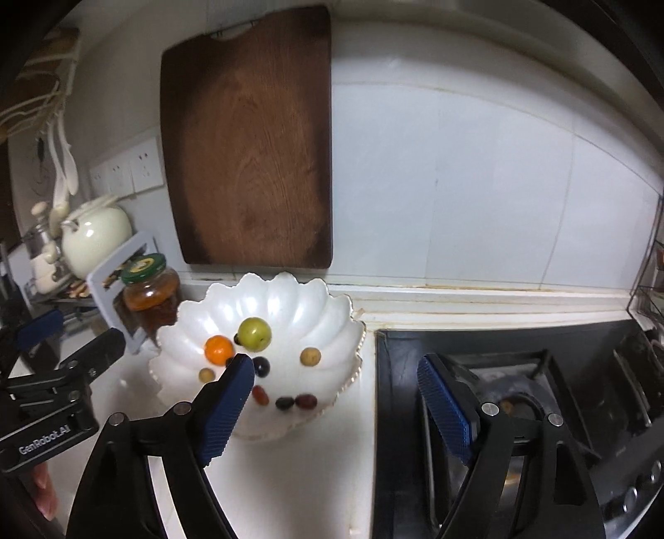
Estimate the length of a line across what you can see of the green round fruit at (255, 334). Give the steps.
Real span: about 4.9 cm
Edge pixels: (239, 327), (270, 342)
Apparent span = sqrt((270 - 239)^2 + (342 - 327)^2) = 34 px
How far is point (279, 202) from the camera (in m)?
0.329
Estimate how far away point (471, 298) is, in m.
0.403
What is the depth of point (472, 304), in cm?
40.9
